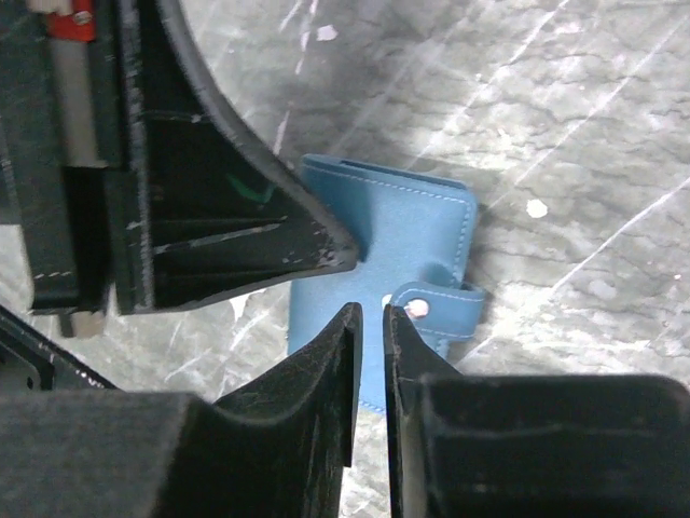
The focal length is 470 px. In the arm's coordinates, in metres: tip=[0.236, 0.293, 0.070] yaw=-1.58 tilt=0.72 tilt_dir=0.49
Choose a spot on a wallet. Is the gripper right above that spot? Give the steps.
Wallet: at (406, 210)
Going straight down, the gripper lands at: (416, 281)
Error right in the picture ≈ -0.005 m
Error up in the picture ≈ 0.026 m
Picture right, in the arm's axes = (cos(yaw), sin(yaw)) = (cos(-1.58), sin(-1.58)) = (-0.009, -1.000)
Picture up, in the arm's axes = (-sin(yaw), cos(yaw)) = (1.000, -0.009)
Move = error right * picture right + error up * picture up = -0.005 * (-0.009, -1.000) + 0.026 * (1.000, -0.009) = (0.026, 0.005) m
Goal = tip + move = (0.236, 0.293) + (0.026, 0.005) = (0.262, 0.298) m
Distance to move = sqrt(0.026^2 + 0.005^2) = 0.026 m
Lined up (within 0.02 m)? 0.026 >= 0.02, so no
